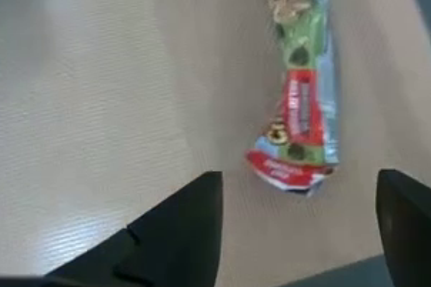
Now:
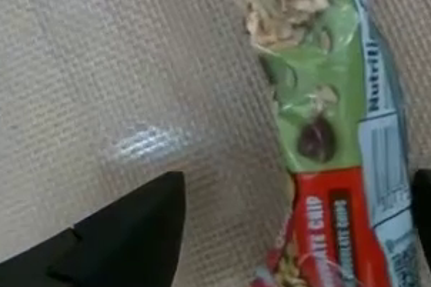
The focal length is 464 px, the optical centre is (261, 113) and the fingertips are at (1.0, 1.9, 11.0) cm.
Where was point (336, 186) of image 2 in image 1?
[305, 76]
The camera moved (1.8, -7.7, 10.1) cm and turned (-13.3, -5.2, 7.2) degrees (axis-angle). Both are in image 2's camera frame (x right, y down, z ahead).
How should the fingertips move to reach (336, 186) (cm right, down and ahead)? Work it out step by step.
Same point in image 1: (305, 76)
Lens distortion: small
Without the rotation = (305, 76) rotated by (13.3, 5.2, -7.2) degrees = (339, -46)
Disparity in y = -46 - 186 = -232 px
Pixels from centre = -46 - 113 = -159 px
Depth = (focal length * move down - pixels from centre * move ahead) / disparity = (464 * (-7.7) - (-159) * 10.1) / (-232) = (-3572.8 - (-1605.9)) / (-232) = -1966.9 / (-232) = 8.5 cm
Right of the camera = (x - centre x) * depth / focal length = (336 - 261) * 8.5 / 464 = 1.4 cm
Down from the camera = (y - centre y) * depth / focal length = (186 - 113) * 8.5 / 464 = 1.3 cm
From the fingertips = (right, down, depth) - fingertips = (1.4, 1.3, 8.5) - (1.0, 1.9, 11.0) = (0.4, -0.6, -2.5) cm
Between the fingers? maybe
